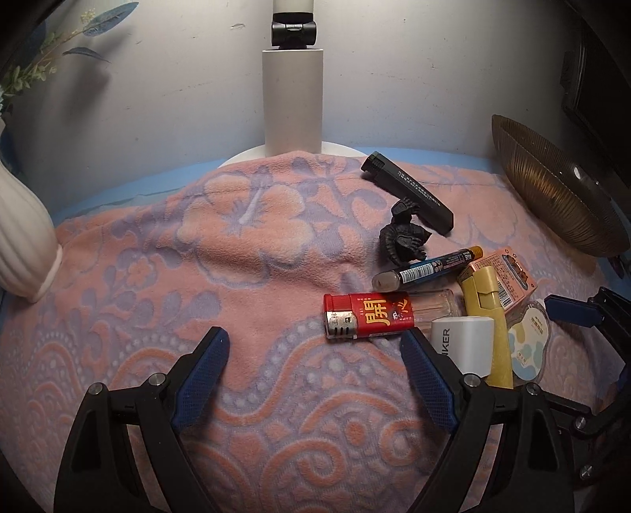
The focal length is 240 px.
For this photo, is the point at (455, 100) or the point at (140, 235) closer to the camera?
the point at (140, 235)
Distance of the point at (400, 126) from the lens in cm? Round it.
approx. 26cm
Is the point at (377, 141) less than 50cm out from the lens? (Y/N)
Y
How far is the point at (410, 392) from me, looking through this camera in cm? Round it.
approx. 9cm
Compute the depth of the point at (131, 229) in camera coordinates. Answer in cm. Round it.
approx. 14cm
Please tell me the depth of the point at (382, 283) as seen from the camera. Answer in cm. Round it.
approx. 10cm
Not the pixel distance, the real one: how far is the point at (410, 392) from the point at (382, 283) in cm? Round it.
approx. 5cm
